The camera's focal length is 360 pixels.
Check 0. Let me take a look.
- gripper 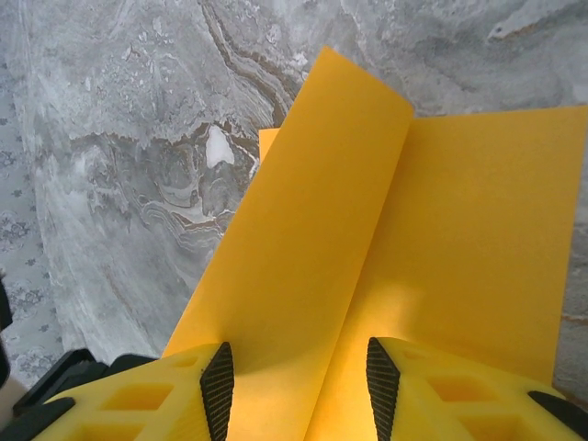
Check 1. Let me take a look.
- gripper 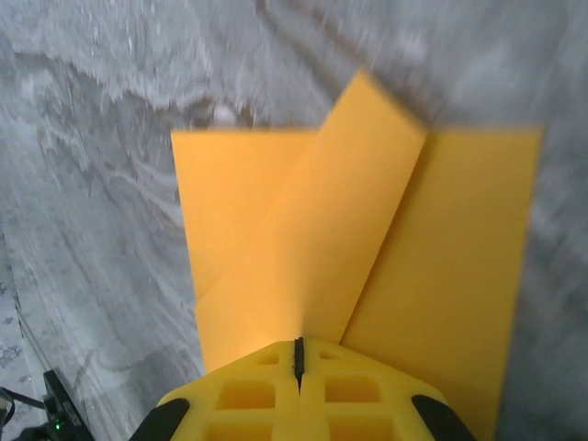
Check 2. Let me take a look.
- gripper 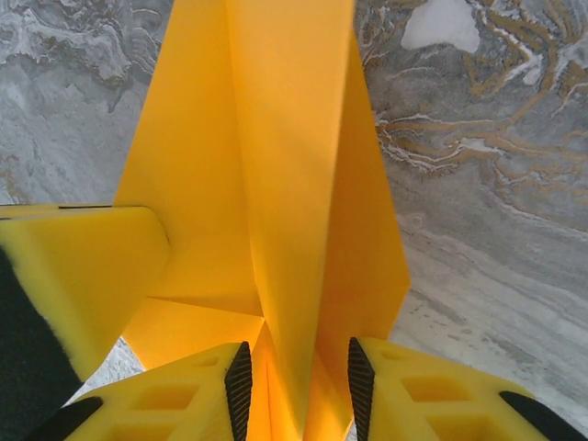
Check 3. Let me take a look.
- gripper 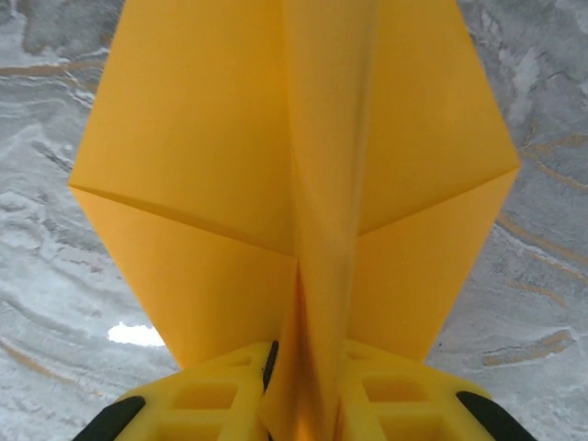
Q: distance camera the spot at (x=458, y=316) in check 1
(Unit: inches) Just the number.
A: 2.8
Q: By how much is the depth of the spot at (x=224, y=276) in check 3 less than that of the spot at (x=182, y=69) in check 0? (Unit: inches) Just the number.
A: 3.1
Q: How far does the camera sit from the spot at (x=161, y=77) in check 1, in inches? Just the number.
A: 4.7
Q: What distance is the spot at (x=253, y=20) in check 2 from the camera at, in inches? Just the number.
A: 3.5
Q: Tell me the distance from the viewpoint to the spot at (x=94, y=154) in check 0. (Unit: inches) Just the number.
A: 11.1
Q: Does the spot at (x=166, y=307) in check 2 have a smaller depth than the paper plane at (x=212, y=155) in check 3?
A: no
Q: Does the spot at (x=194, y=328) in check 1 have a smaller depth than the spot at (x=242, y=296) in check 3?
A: no
